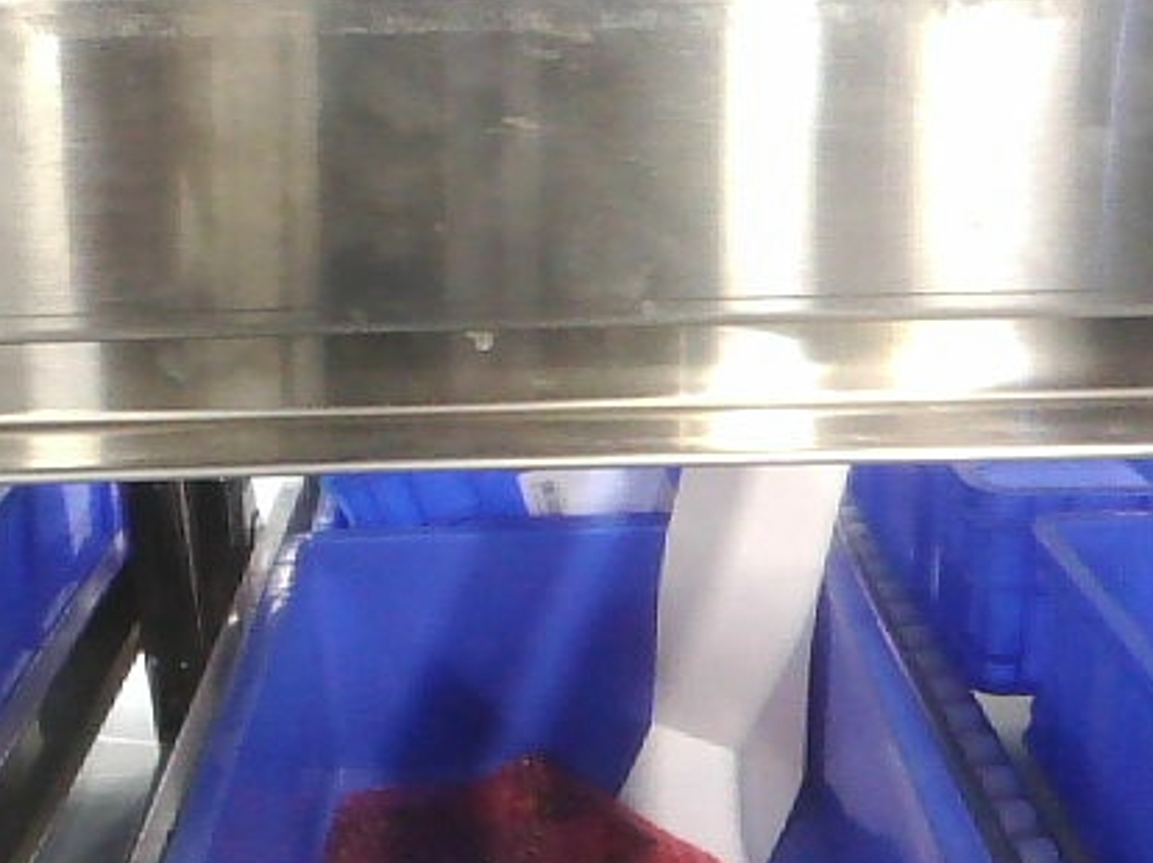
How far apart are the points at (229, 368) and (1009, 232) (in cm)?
16.8
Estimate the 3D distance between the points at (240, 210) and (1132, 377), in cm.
20.2
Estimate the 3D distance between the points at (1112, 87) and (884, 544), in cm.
100.8
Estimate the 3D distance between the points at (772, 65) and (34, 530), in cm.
90.4
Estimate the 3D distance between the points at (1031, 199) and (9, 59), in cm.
19.9
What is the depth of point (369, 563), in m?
0.889
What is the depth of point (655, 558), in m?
0.882
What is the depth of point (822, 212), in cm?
26.9
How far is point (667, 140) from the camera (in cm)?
26.4
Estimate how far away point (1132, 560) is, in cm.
91.7
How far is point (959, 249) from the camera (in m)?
0.272
